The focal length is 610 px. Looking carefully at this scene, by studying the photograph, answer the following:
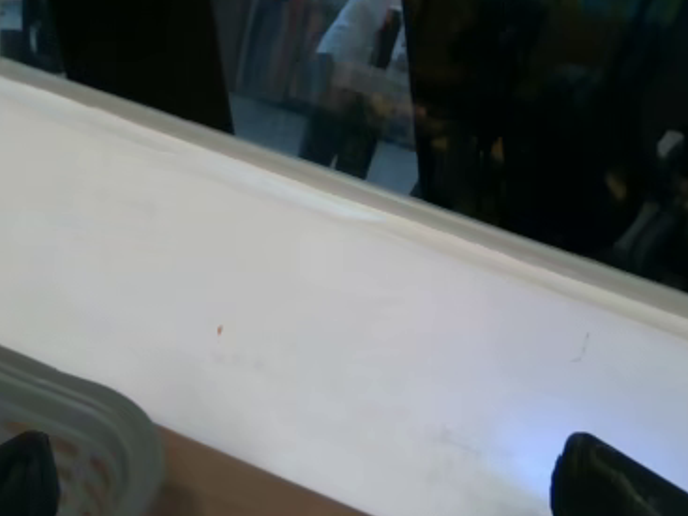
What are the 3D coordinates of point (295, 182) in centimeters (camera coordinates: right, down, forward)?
(-5.0, -7.5, 61.2)

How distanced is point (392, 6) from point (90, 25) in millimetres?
312

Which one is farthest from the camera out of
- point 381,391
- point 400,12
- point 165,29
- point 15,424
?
point 381,391

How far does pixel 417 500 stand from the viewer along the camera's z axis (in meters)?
0.728

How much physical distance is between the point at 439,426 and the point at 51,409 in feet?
1.397

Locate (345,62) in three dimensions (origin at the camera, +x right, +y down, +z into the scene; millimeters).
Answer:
(1, -186, 579)

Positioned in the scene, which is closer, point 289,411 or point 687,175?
point 687,175

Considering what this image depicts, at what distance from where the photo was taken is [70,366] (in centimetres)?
76.2

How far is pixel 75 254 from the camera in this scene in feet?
2.277

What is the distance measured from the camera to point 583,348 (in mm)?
618

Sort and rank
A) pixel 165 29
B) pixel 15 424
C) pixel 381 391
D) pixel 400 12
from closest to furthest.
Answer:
pixel 15 424 → pixel 400 12 → pixel 165 29 → pixel 381 391

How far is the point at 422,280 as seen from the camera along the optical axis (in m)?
0.623

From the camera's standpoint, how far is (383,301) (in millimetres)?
641

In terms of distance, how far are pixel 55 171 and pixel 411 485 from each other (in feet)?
1.784

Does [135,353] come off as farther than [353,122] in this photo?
Yes

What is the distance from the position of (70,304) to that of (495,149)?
524mm

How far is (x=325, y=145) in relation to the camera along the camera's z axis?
0.615 meters

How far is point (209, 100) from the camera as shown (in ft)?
2.030

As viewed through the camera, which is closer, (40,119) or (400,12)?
(400,12)

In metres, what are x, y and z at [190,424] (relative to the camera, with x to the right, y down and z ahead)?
(-0.194, 0.210, 0.756)

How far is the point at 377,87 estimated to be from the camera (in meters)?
0.584

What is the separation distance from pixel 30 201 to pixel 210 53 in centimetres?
28.0

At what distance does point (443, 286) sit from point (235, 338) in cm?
24.4
